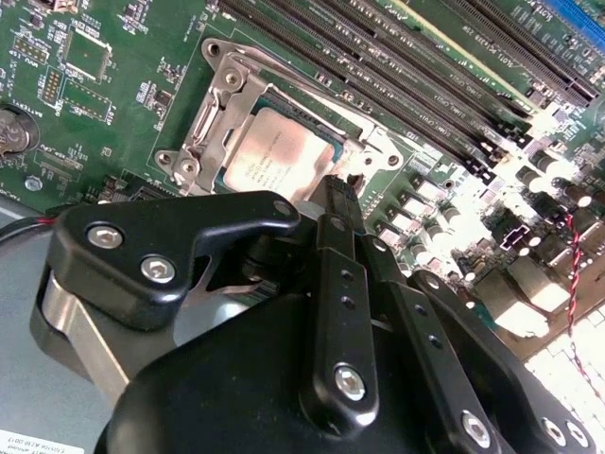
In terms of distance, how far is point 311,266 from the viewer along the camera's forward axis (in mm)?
103

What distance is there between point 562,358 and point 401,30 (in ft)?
0.56

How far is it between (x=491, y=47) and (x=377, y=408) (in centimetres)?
15.2

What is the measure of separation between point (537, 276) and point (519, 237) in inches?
0.98

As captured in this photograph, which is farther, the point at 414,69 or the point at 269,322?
the point at 414,69

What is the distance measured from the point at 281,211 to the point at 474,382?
2.82 inches

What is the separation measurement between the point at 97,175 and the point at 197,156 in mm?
53

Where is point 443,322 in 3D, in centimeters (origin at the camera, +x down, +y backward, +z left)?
(2.8, -10.9, -4.2)

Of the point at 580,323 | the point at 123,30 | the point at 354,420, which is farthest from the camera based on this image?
the point at 580,323

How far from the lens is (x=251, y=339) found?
0.07 meters

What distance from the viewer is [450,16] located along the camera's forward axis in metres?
0.15

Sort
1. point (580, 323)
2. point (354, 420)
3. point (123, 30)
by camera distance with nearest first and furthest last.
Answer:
point (354, 420)
point (123, 30)
point (580, 323)

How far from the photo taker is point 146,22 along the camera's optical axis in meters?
0.15

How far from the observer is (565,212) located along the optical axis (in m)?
0.17

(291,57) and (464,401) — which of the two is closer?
(464,401)

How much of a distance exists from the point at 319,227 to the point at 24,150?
0.15 m

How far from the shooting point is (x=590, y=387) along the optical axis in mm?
167

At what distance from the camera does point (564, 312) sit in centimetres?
18.9

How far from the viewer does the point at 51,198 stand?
0.19 meters

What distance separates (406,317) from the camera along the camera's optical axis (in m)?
0.09

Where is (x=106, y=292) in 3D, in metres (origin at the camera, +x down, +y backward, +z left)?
(0.013, -0.069, 0.036)

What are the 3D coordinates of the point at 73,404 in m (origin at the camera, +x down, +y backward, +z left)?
(0.067, -0.139, 0.086)

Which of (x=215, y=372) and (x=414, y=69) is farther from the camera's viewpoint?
(x=414, y=69)
